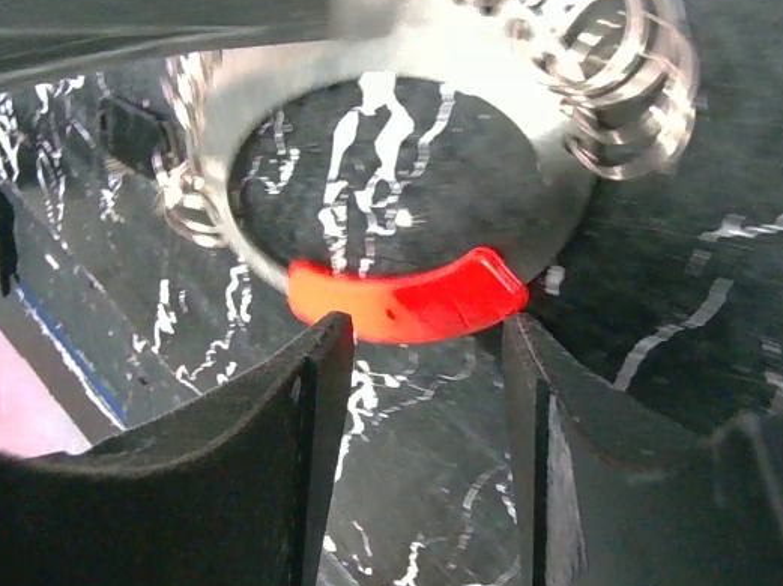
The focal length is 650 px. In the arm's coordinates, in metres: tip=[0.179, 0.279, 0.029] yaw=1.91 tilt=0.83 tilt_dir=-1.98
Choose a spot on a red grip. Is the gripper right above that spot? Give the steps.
Red grip: at (445, 302)
Where the gripper would land: (449, 311)
Gap right in the picture ≈ -0.001 m
Gap up in the picture ≈ 0.003 m
Picture right, in the arm's axes = (cos(yaw), sin(yaw)) = (cos(1.91), sin(1.91)) = (-0.333, 0.943)
Picture up, in the arm's axes = (-sin(yaw), cos(yaw)) = (-0.943, -0.333)
Move = gap right × picture right + gap up × picture up = -0.001 × (-0.333, 0.943) + 0.003 × (-0.943, -0.333) = (-0.002, -0.002) m
Goal = tip + move = (0.179, 0.279) + (-0.002, -0.002) = (0.177, 0.277) m
Length of the move = √((-0.002)² + (-0.002)²) = 0.003 m
Lined up (within 0.02 m)? 0.003 < 0.02, so yes
